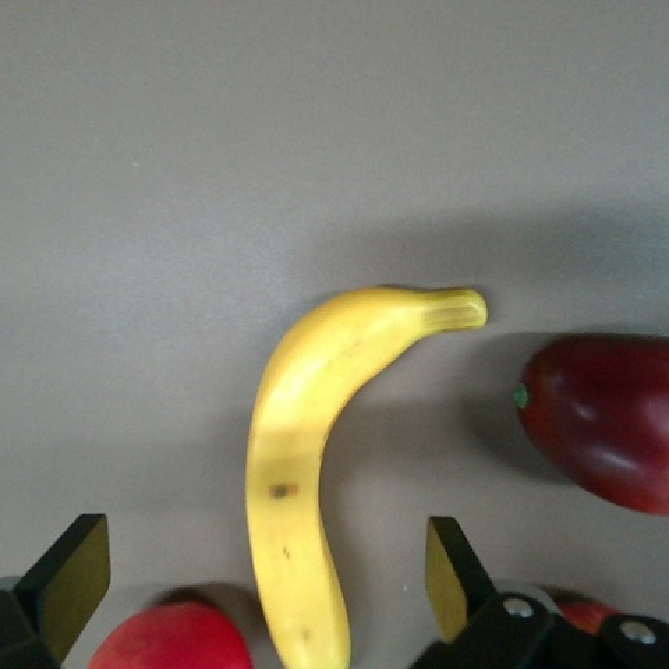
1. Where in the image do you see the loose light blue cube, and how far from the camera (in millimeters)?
The camera can't see the loose light blue cube from here.
